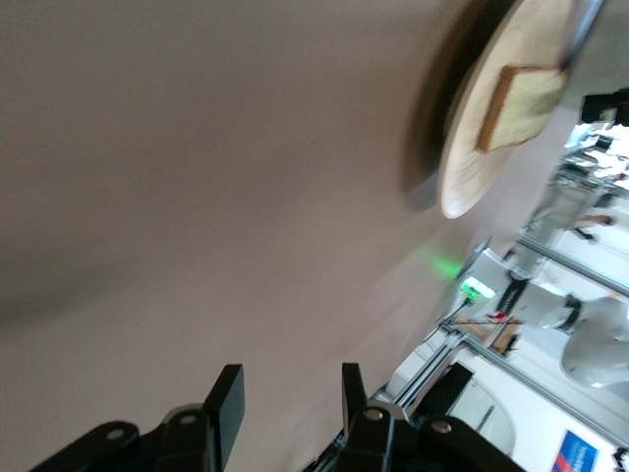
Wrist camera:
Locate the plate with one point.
(463, 177)
